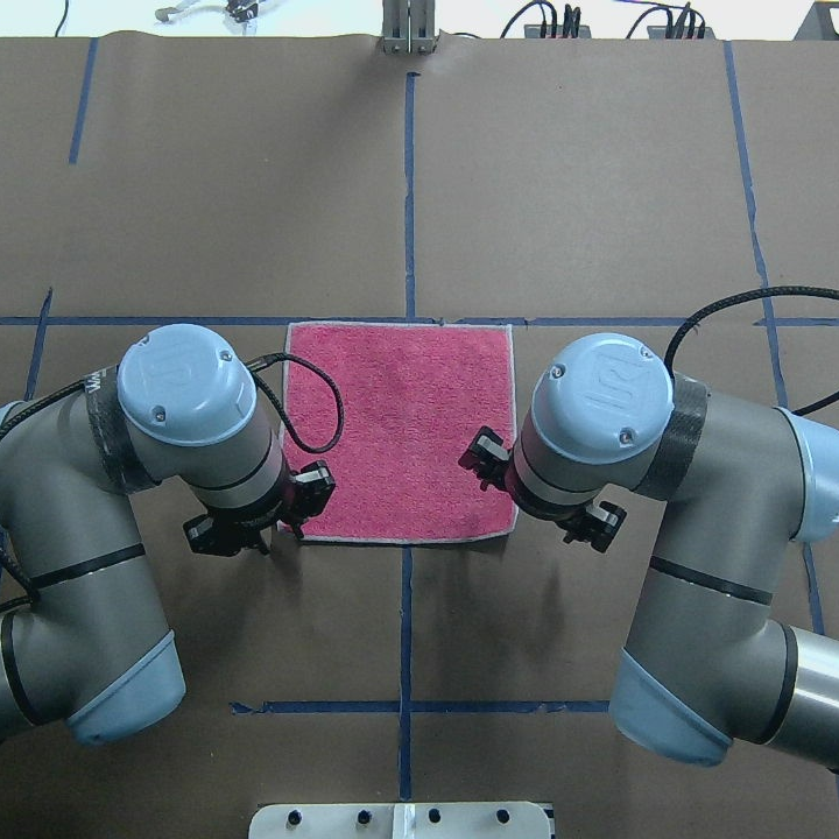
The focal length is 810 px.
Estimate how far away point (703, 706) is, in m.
0.473
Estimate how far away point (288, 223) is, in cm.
94.0
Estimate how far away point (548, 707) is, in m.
0.757
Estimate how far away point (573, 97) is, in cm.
101.6
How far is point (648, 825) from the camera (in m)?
0.723
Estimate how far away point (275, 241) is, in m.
0.934
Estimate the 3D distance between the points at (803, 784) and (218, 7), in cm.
122.5
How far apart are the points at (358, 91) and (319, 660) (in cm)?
68.1
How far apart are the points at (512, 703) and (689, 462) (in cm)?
37.3
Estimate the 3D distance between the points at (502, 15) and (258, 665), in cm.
96.3
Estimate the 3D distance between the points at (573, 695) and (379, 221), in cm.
55.2
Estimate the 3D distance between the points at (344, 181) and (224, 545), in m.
0.467
